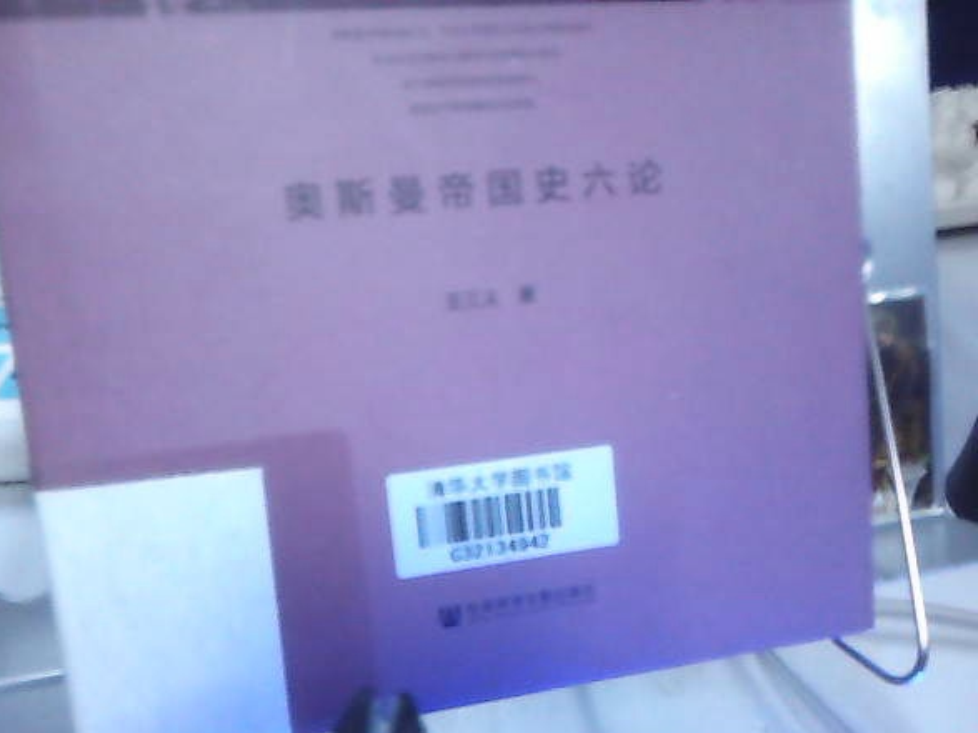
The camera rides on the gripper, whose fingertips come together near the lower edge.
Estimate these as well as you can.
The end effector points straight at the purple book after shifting 0.0 inches right and 1.1 inches up.
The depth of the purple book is 5.0 inches.
